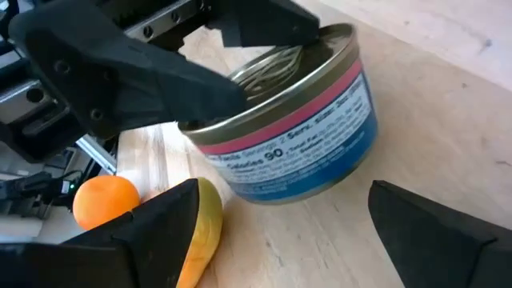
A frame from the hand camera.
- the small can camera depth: 3.9 inches
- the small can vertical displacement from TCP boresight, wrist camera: 0.8 inches up
